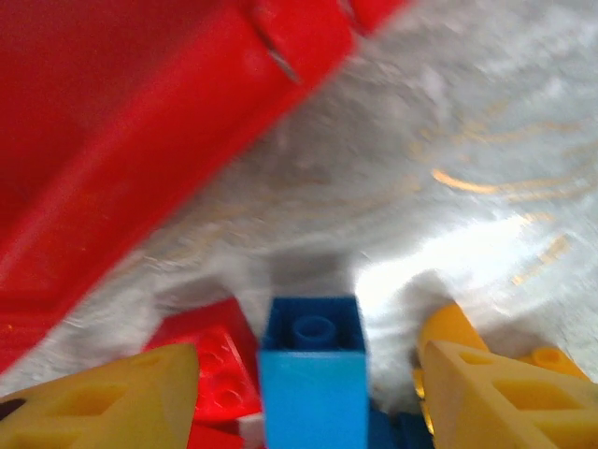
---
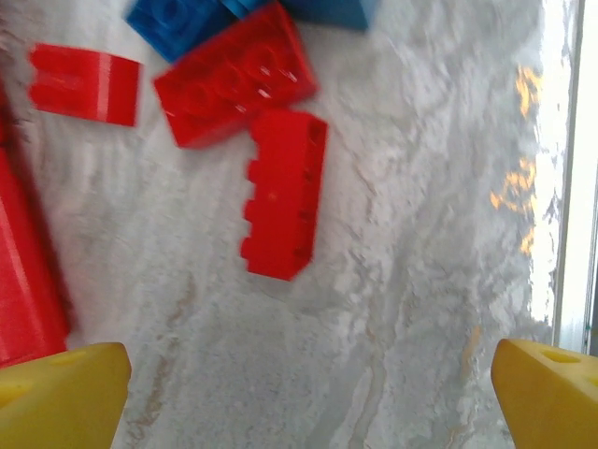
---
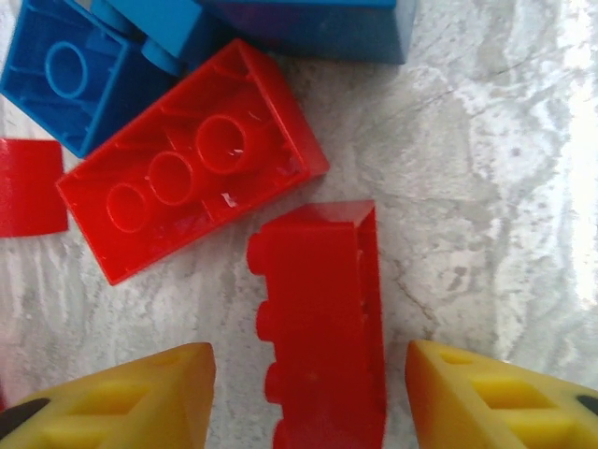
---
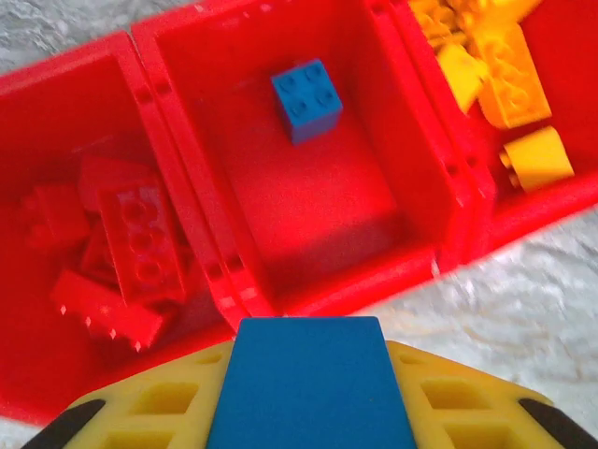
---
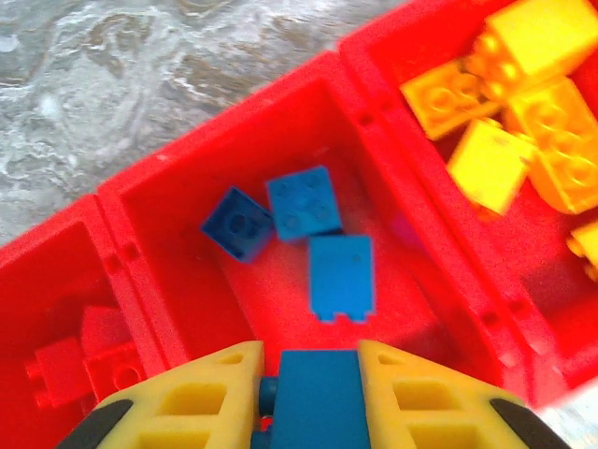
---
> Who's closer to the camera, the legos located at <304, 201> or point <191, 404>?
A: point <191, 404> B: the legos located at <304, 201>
A
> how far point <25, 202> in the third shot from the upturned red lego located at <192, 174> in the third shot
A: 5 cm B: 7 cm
B
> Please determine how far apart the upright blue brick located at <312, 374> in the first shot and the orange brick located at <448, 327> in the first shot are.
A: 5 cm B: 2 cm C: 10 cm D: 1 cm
A
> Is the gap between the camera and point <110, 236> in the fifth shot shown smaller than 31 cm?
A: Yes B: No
A
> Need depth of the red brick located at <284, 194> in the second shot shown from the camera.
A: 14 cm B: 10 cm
A
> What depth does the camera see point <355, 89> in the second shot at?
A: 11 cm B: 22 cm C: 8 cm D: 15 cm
D
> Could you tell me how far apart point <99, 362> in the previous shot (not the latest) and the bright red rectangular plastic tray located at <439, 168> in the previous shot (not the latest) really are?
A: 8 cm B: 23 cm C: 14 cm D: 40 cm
B
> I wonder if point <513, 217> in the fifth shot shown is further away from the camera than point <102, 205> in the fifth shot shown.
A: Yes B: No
A
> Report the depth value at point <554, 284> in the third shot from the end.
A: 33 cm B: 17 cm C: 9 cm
C
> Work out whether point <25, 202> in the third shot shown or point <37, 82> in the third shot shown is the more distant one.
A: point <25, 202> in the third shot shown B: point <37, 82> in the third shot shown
A
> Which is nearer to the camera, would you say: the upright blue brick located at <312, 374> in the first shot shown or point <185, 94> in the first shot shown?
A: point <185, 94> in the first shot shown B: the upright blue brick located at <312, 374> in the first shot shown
A
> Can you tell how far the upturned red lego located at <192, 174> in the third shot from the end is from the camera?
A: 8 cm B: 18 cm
A
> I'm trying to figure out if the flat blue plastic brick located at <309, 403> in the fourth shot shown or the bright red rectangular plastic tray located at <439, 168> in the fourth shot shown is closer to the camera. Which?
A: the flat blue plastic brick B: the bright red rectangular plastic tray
A
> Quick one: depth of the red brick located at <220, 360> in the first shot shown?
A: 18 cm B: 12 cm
B
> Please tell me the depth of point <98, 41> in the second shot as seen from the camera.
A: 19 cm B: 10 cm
A
